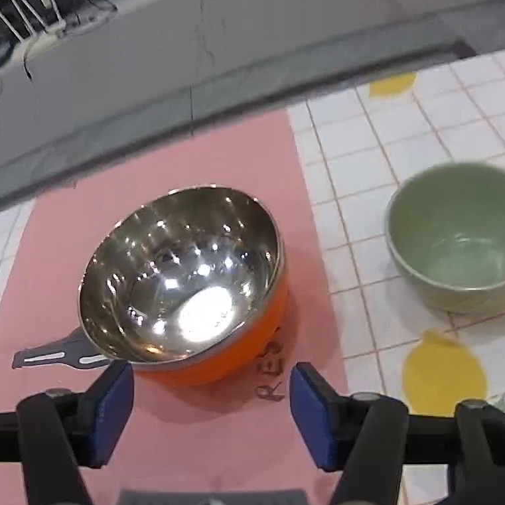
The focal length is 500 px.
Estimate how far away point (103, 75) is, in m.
1.322
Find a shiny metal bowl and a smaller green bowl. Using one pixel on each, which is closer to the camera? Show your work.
Shiny metal bowl: pixel (186, 275), depth ≈ 31.5 cm
Smaller green bowl: pixel (466, 230), depth ≈ 27.5 cm
Compare the depths: 27.5 < 31.5
Closer to the camera: smaller green bowl
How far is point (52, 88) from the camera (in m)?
1.333
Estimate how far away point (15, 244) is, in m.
0.488
